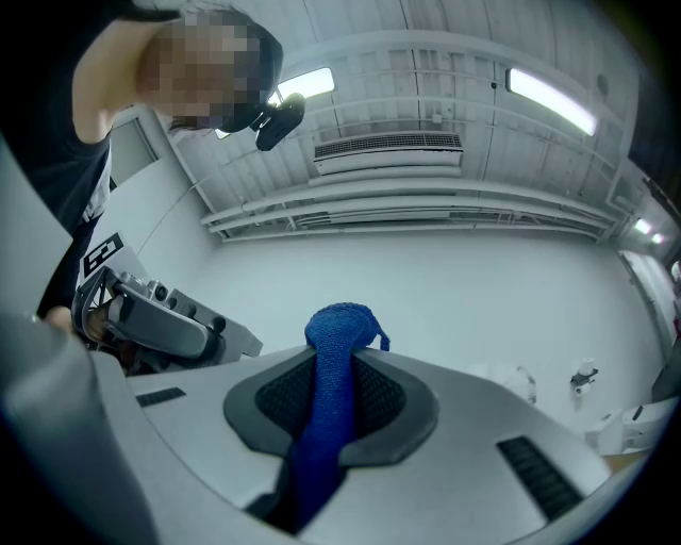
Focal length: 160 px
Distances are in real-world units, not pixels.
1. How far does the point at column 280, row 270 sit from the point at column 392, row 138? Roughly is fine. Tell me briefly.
Around 157 cm.
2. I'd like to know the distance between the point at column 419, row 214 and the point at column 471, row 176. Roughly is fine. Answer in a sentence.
I get 74 cm.
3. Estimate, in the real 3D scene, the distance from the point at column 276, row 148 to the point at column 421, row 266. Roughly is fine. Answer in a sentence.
I'd say 186 cm.
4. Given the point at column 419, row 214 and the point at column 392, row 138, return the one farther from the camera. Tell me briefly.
Farther: the point at column 419, row 214
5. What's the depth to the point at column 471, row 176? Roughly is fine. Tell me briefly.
Somewhere near 124 cm.
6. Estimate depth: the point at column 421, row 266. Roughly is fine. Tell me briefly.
About 123 cm.
